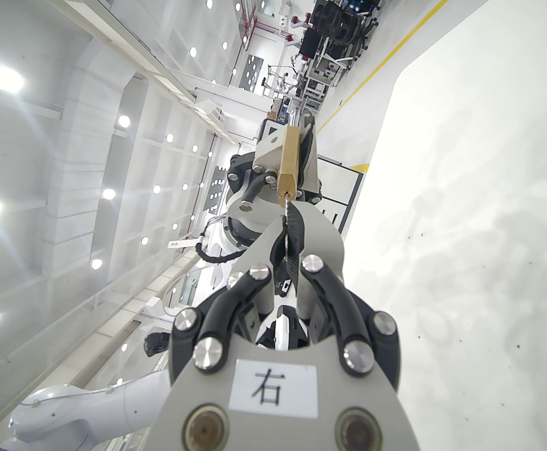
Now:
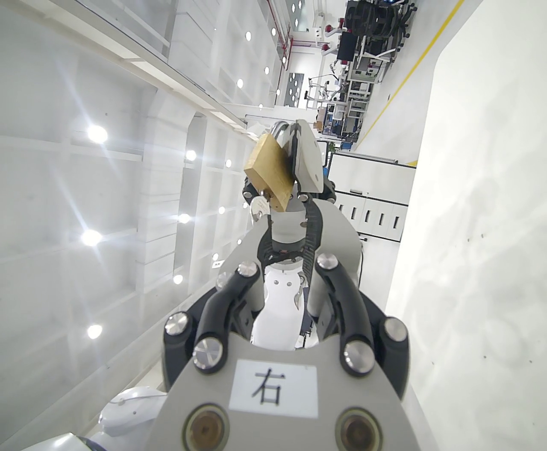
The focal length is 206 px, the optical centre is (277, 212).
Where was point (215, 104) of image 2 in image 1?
[161, 68]
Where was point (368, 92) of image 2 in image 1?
[323, 93]
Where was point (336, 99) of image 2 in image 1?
[293, 93]
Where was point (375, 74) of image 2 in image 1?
[332, 77]
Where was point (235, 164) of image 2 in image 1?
[177, 140]
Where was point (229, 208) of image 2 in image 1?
[165, 188]
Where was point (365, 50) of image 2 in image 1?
[326, 51]
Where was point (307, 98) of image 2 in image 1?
[264, 85]
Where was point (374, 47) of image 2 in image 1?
[335, 51]
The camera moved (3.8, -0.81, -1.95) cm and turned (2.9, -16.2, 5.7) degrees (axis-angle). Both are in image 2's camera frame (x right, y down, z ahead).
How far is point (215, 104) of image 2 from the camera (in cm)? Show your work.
Match in image 1: (161, 68)
Lens distortion: too large to triangulate
Depth by eye: about 466.2 cm
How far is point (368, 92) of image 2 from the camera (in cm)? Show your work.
Match in image 1: (323, 93)
Lens distortion: small
With the camera's turn undone = (323, 93) rotated by (-2.9, 16.2, -5.7) degrees = (374, 88)
Parallax in x = 374 - 368 = 6 px, too small to triangulate
Depth by eye: about 576.6 cm
